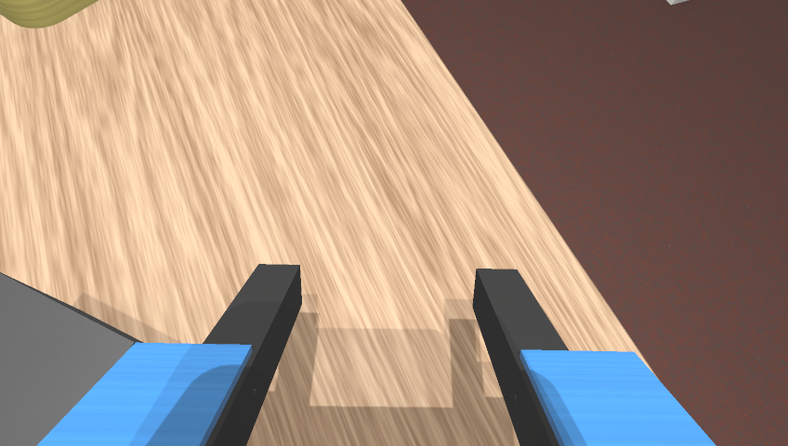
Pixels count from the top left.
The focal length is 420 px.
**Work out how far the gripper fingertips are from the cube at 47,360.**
Around 8.2 centimeters to the cube at 47,360.

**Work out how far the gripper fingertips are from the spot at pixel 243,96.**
Around 13.2 centimeters to the spot at pixel 243,96.

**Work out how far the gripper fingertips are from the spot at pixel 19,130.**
Around 17.6 centimeters to the spot at pixel 19,130.

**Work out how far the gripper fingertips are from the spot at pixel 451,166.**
Around 9.2 centimeters to the spot at pixel 451,166.

